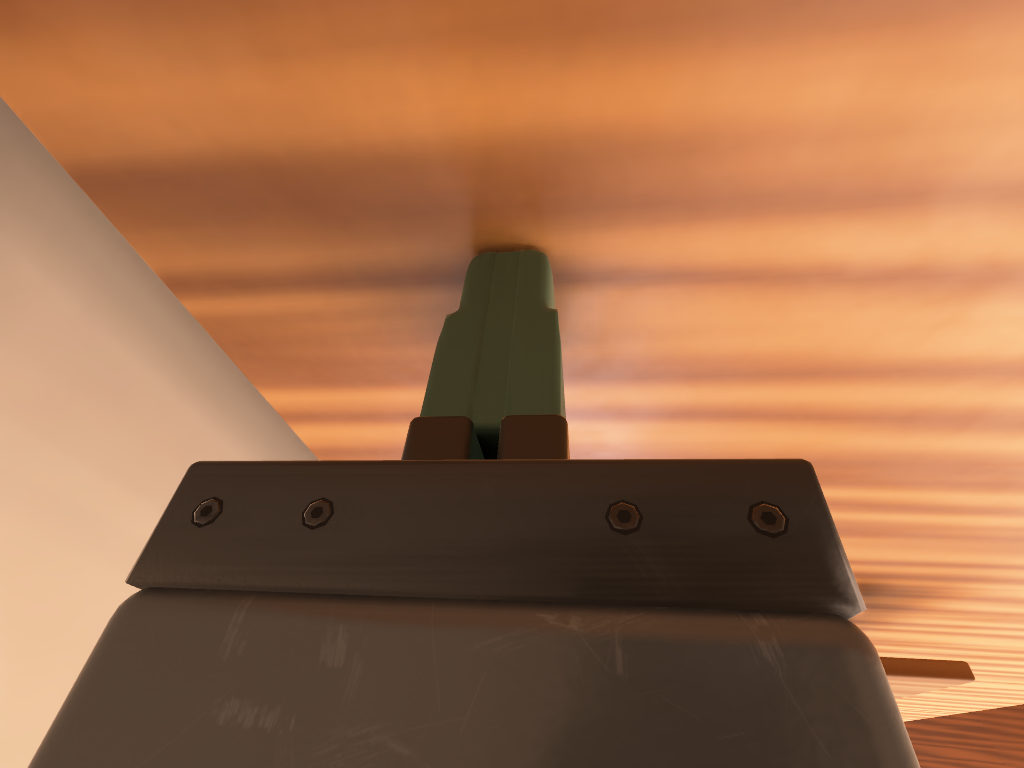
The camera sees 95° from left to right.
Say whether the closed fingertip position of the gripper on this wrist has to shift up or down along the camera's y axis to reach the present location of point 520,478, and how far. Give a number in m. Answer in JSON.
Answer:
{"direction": "down", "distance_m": 0.034}

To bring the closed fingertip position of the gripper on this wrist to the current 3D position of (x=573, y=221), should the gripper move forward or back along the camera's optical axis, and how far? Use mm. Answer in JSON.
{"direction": "back", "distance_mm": 22}

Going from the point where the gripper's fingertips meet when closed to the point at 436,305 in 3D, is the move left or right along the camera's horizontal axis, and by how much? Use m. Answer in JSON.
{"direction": "left", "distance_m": 0.023}

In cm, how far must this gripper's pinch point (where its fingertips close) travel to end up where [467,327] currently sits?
3.5

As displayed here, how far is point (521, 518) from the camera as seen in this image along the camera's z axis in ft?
0.208

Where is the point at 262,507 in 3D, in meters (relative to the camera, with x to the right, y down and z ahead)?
(-0.037, 0.018, 0.070)

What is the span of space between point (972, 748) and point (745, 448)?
3.174 metres

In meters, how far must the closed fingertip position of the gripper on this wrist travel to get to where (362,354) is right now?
0.054

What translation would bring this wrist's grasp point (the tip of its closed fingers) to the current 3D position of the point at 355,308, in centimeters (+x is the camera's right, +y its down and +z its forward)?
(-4.6, -0.1, 0.4)

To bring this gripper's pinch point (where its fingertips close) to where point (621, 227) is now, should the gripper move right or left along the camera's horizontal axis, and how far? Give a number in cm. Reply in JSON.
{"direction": "right", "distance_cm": 2.4}

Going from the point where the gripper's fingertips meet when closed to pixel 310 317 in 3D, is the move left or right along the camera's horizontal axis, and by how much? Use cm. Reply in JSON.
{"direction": "left", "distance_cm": 6.1}

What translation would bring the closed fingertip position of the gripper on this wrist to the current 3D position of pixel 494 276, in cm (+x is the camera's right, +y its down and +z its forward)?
(-0.6, -0.4, -2.1)

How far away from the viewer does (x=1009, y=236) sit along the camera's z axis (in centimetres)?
10.3

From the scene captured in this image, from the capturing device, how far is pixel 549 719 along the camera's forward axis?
0.159ft

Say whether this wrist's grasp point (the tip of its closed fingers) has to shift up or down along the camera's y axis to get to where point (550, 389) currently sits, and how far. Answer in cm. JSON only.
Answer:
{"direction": "down", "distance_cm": 2.2}

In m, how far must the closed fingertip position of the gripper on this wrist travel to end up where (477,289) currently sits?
0.025

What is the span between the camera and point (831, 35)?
0.078 metres

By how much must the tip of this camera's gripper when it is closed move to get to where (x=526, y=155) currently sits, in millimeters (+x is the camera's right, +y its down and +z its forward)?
(1, -26, -33)

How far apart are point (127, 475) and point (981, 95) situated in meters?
0.375

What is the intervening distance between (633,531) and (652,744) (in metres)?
0.022
